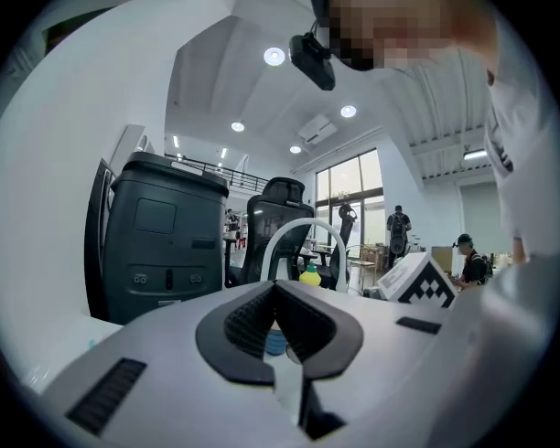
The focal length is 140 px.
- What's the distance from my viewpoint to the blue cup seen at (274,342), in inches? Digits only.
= 10.2
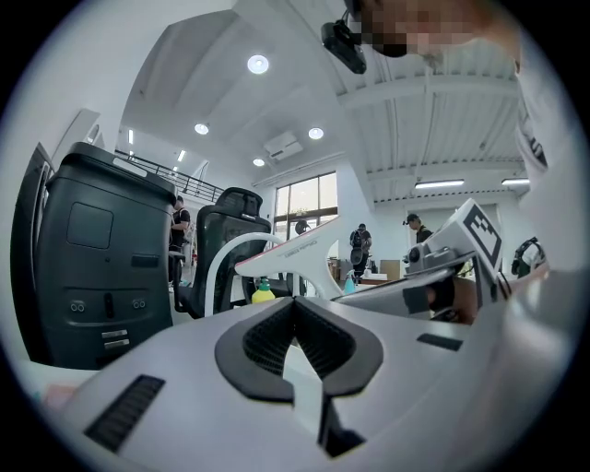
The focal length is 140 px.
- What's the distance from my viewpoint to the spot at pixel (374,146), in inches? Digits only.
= 77.0
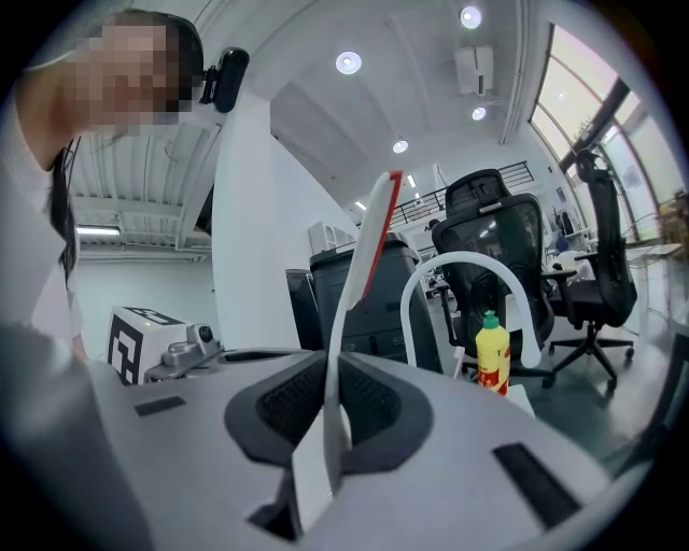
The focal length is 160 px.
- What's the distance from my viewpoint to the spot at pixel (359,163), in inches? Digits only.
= 182.5
